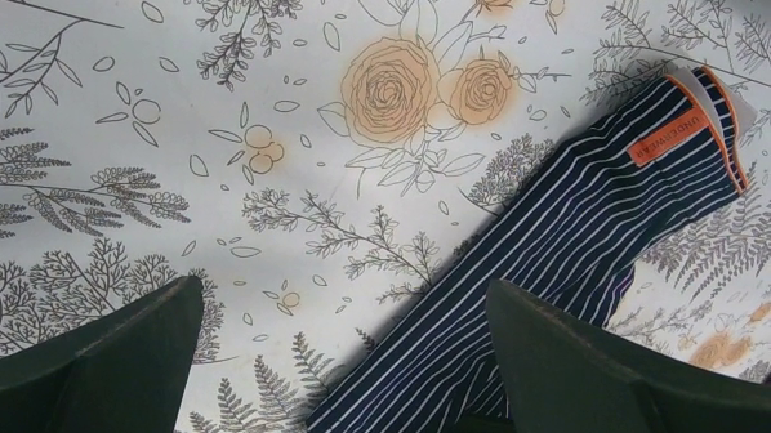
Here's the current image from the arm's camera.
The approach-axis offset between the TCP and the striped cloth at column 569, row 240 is 2.7 inches.
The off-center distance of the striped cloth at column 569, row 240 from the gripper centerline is 4.2 inches right.
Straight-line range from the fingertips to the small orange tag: 6.1 inches.
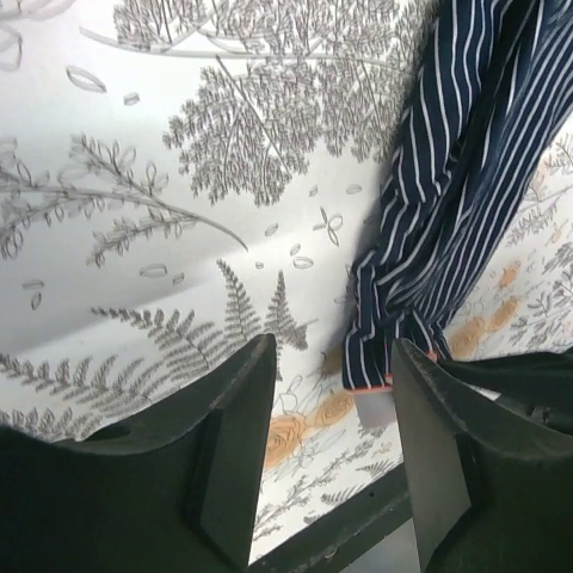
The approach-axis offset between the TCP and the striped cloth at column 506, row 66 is 3.6 inches.
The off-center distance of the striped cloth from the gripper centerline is 2.5 inches right.
